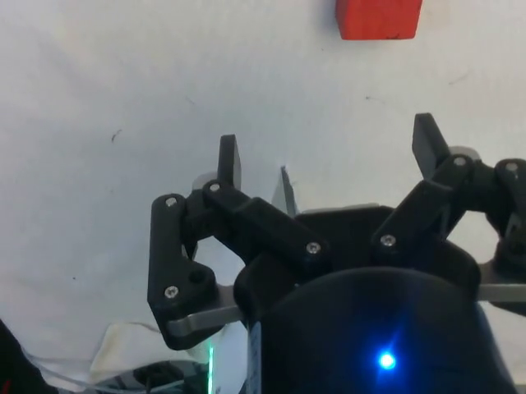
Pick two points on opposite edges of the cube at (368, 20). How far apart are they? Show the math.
True span ≈ 5.6 cm
Opposite edges: (336, 20), (418, 20)
Span in the image = 418 - 336 = 82 px
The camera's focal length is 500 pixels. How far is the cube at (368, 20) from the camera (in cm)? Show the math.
Depth = focal length × true span / span in the image = 500 × 5.6 / 82 = 34.1 cm
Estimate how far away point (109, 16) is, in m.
0.383
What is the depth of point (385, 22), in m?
0.336
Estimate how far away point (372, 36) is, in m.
0.343
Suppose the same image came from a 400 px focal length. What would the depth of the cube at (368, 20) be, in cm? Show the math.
Depth = focal length × true span / span in the image = 400 × 5.6 / 82 = 27.3 cm
